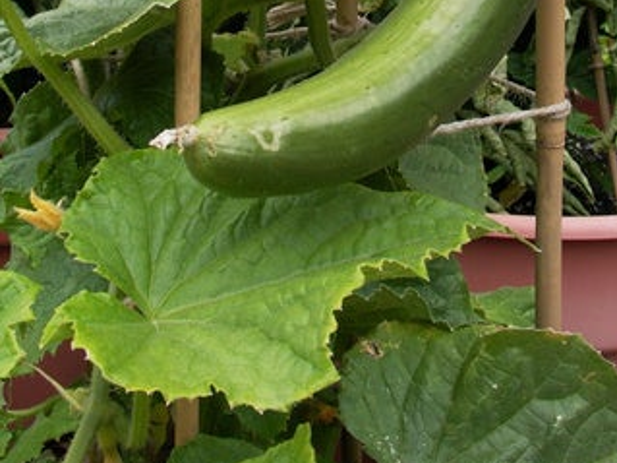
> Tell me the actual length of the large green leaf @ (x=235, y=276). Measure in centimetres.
17.8 cm
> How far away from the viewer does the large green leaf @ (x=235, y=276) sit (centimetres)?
76.7 cm
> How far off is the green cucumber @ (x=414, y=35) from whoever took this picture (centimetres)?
73.4 cm
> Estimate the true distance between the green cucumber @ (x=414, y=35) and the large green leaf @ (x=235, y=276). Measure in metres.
0.131 m
